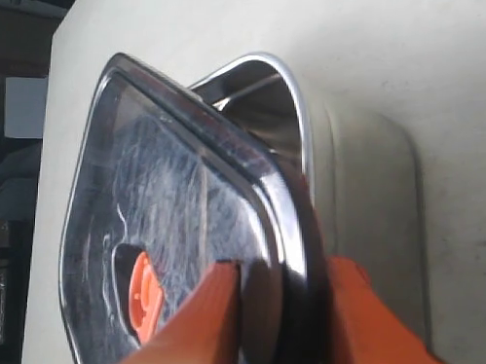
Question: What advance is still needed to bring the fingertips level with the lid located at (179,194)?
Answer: ~0.041 meters

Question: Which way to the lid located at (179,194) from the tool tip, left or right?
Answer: left

